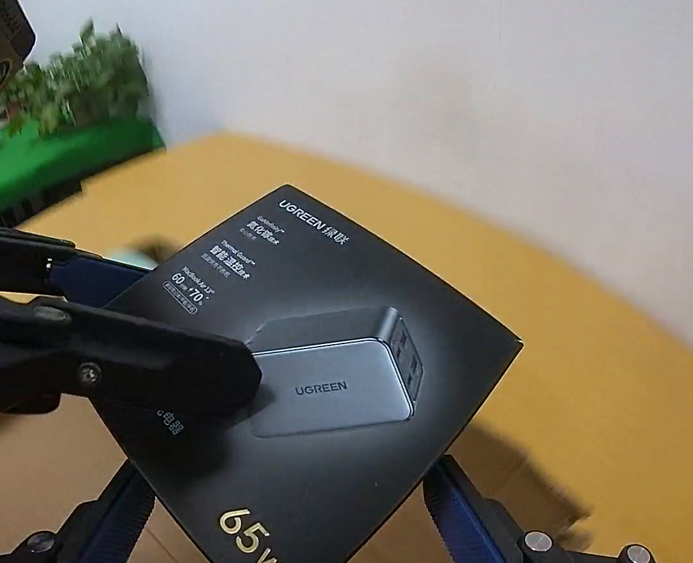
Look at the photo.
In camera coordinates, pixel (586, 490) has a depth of 0.279 m.
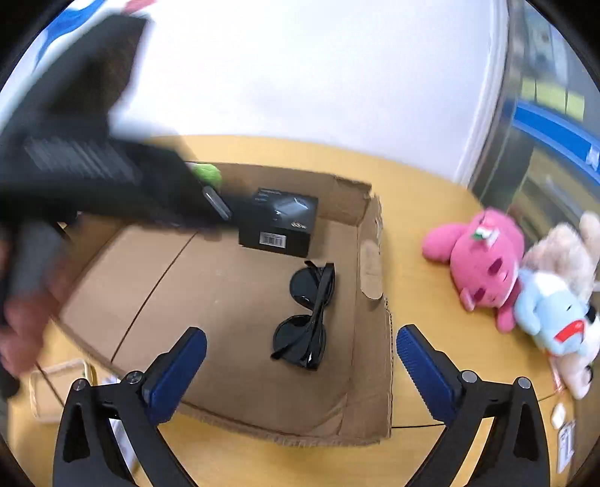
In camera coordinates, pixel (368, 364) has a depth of 0.190 m.
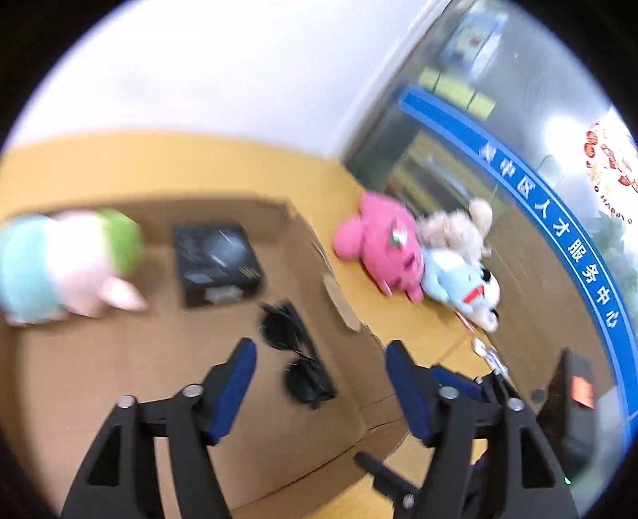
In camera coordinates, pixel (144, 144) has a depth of 0.413 m.
